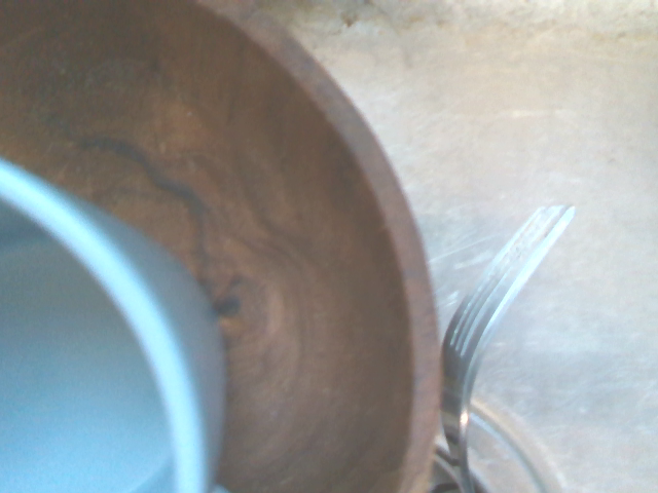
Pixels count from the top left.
Could you tell me how far apart the point at (389, 48) and the point at (364, 65) really are? Roughly is fine.
9 mm
For this image, determine the depth of the point at (389, 48). Roughly is fine.
196 mm
How far off is the point at (364, 65) from whoever took this picture? Roughly is fine.
196 mm
Give me the depth of the point at (476, 100). Roughly is fine.
196 mm
